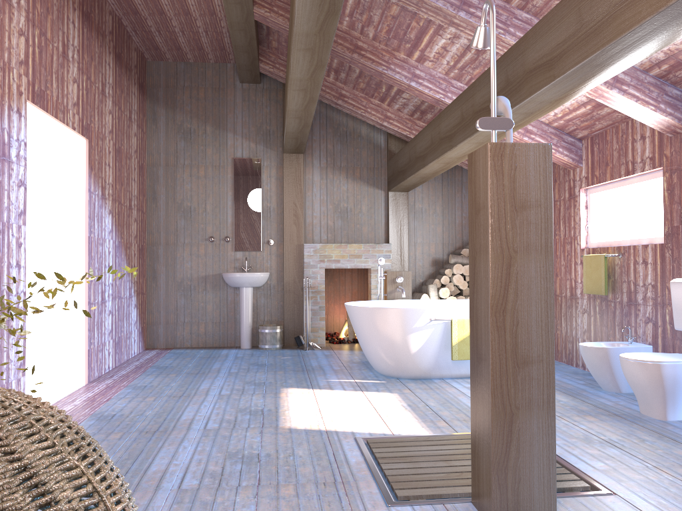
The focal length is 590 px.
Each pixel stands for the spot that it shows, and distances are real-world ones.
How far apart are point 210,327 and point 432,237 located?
3.11 metres

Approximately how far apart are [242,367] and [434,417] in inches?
101

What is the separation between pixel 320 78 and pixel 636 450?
329cm

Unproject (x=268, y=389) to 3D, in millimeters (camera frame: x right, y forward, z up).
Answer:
(-598, 4841, -1100)

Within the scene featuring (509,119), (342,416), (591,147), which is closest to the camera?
(509,119)

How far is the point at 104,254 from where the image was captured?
18.6 ft

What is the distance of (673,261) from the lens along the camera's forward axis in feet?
14.4

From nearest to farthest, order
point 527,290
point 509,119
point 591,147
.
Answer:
point 527,290
point 509,119
point 591,147

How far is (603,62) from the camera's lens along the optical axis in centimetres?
285

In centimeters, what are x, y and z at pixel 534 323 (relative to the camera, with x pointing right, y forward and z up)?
(75, 227, -26)

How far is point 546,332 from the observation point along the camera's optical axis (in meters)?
2.28

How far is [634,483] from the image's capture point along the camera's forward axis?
2706mm

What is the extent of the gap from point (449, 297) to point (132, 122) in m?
4.30

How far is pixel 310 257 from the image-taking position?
7.44m

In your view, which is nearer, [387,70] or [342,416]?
[342,416]

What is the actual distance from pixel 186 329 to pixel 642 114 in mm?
5571

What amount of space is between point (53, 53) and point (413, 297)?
4882 mm

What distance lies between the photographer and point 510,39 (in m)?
4.05

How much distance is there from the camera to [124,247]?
6.41 metres

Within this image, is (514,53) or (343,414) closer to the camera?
(514,53)

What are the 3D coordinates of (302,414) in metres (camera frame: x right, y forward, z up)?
(-0.26, 4.02, -1.08)

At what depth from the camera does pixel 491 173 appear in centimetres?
227

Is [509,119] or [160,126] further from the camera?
[160,126]
